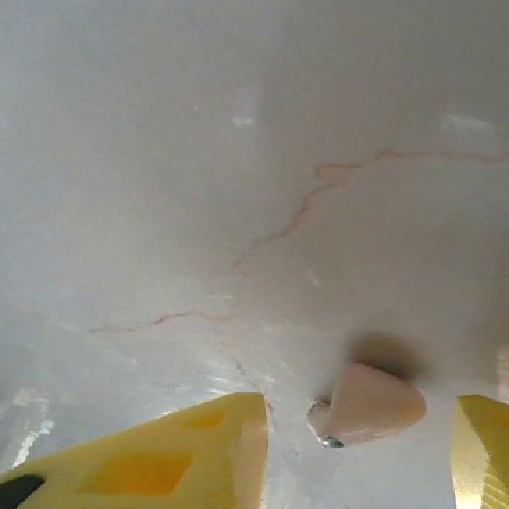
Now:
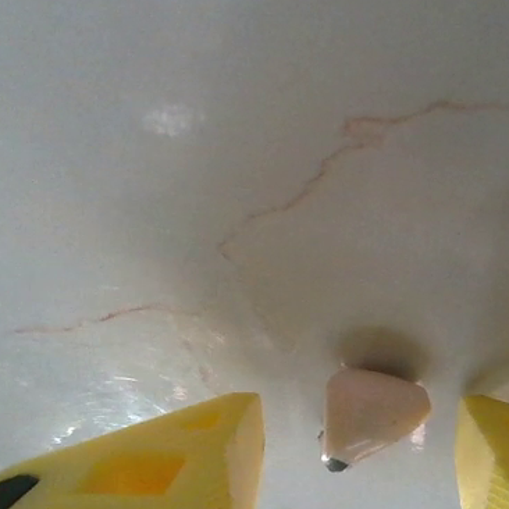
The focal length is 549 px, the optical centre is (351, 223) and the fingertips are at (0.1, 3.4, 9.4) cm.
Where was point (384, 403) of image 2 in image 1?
[384, 397]
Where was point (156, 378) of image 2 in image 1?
[204, 373]
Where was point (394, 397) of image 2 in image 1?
[389, 390]
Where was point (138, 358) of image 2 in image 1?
[187, 355]
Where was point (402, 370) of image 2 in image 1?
[404, 367]
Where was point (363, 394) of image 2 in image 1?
[366, 388]
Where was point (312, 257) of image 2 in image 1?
[310, 274]
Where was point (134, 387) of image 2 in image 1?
[186, 379]
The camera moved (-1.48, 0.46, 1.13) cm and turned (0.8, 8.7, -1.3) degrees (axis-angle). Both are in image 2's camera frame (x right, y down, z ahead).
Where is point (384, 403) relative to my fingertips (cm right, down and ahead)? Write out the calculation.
In image 1: (384, 397)
Lens distortion: small
With the camera's turn undone = (384, 397) rotated by (-0.8, -8.7, 1.3) degrees = (296, 406)
Parallax in x = 296 - 384 = -88 px
Pixels from centre = 296 - 351 = -55 px
Depth = (focal length · move right - pixels from centre · move ahead) / parallax = (549 · (-1.48) - (-55) · 1.13) / (-88) = (-812.52 - (-62.15)) / (-88) = -750.37 / (-88) = 8.5 cm
Right of the camera = (x - centre x) · depth / focal length = (384 - 351) · 8.5 / 549 = 0.5 cm
Down from the camera = (y - centre y) · depth / focal length = (403 - 223) · 8.5 / 549 = 2.8 cm
From the fingertips = (right, down, depth) - fingertips = (0.5, 2.8, 8.5) - (0.1, 3.4, 9.4) = (0.4, -0.6, -0.9) cm
Would closing now pinch that exact spot? yes
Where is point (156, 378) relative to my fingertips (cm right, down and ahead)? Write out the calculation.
In image 1: (204, 373)
Lens distortion: small
With the camera's turn undone = (204, 373) rotated by (-0.8, -8.7, 1.3) degrees = (106, 385)
Parallax in x = 106 - 156 = -50 px
Pixels from centre = 106 - 351 = -245 px
Depth = (focal length · move right - pixels from centre · move ahead) / parallax = (549 · (-1.48) - (-245) · 1.13) / (-50) = (-812.52 - (-276.85)) / (-50) = -535.67 / (-50) = 10.7 cm
Right of the camera = (x - centre x) · depth / focal length = (156 - 351) · 10.7 / 549 = -3.8 cm
Down from the camera = (y - centre y) · depth / focal length = (378 - 223) · 10.7 / 549 = 3.0 cm
From the fingertips = (right, down, depth) - fingertips = (-3.8, 3.0, 10.7) - (0.1, 3.4, 9.4) = (-3.9, -0.4, 1.3) cm
Would closing now pinch that exact spot? maybe
